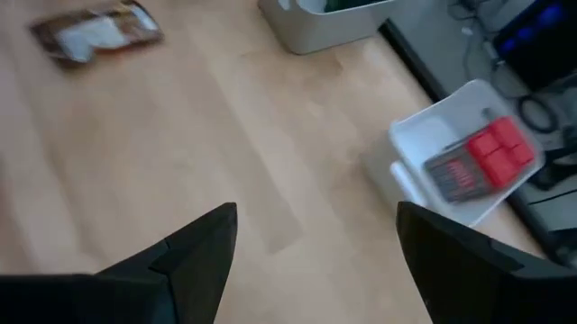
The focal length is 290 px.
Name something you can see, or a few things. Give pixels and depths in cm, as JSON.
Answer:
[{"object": "packet", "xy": [97, 32], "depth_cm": 33.7}]

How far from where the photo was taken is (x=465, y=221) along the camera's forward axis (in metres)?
0.317

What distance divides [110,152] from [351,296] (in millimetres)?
304

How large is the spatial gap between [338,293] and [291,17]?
34.4 cm

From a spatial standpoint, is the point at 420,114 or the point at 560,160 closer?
the point at 420,114

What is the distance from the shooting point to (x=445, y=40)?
1.986 meters

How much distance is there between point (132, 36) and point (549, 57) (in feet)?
8.074

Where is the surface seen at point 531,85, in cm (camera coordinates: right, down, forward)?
(167.0, -54.4, 200.3)

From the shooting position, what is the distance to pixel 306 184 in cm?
35.7

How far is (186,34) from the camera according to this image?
0.388 metres

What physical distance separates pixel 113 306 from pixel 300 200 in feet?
1.017

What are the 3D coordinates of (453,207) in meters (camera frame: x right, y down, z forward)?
(0.218, 0.059, 0.387)

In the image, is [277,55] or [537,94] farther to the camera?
[537,94]

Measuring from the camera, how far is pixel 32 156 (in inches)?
11.29

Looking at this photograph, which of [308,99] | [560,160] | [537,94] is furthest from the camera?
[537,94]

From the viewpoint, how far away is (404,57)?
478 mm

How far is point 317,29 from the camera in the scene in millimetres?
382

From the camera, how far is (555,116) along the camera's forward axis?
198.2 centimetres
